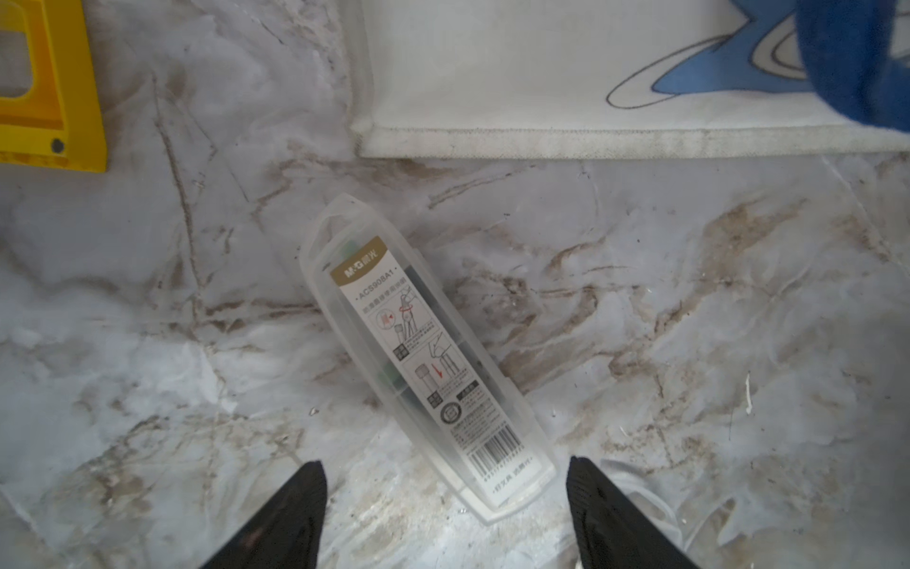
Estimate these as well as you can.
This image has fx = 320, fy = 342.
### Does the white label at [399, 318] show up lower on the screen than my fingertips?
No

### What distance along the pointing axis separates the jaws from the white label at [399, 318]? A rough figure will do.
5 cm

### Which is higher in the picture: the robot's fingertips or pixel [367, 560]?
The robot's fingertips

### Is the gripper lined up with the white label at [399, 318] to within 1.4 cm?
No

